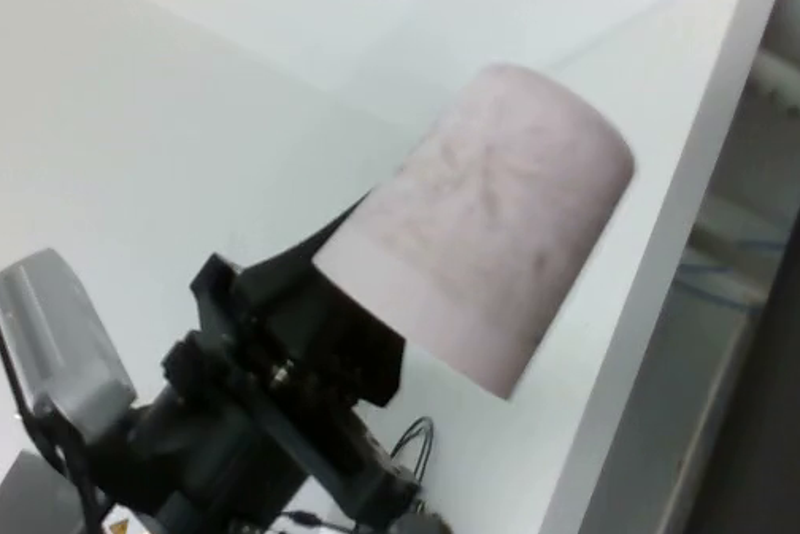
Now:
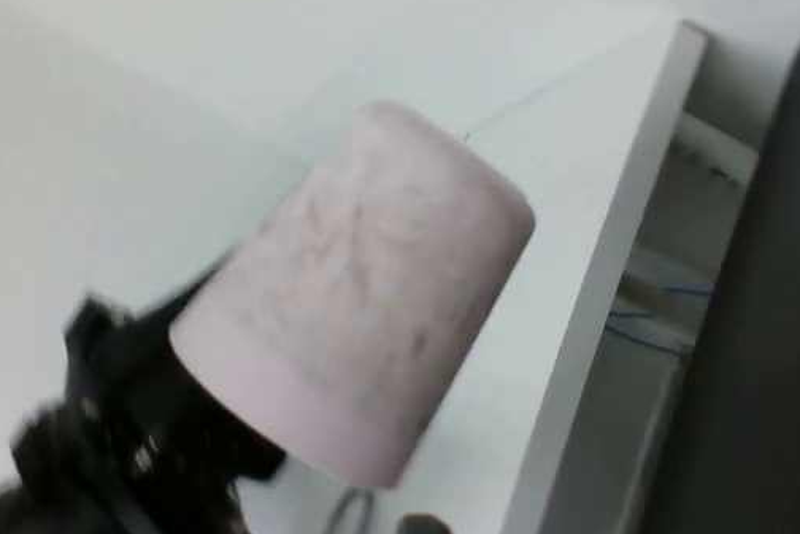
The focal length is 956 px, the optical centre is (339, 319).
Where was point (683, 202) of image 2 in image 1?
[758, 148]
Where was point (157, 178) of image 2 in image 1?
[223, 131]
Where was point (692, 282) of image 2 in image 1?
[767, 233]
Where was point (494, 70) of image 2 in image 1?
[563, 13]
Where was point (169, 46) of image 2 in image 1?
out of view
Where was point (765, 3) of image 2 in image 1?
out of view
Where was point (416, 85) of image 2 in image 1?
[483, 31]
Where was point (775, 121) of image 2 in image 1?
out of view
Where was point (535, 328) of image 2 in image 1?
[601, 272]
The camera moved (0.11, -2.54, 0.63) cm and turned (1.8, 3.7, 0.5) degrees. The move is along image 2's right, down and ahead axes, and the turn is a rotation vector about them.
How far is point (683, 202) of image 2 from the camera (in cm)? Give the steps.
Match in image 1: (758, 148)
Lens distortion: small
Corrected for the turn = (758, 148) rotated by (-1.8, -3.7, -0.5) degrees = (683, 180)
Shift in y = 180 - 202 = -22 px
Pixels from centre = 180 - 319 = -139 px
Depth = (focal length × move down - pixels from centre × move ahead) / shift = (956 × (-2.54) - (-139) × 0.63) / (-22) = (-2428.24 - (-87.57)) / (-22) = -2340.67 / (-22) = 106.4 cm
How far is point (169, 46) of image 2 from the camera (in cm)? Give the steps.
Match in image 1: out of view, so can't triangulate
Depth ≈ 135.9 cm
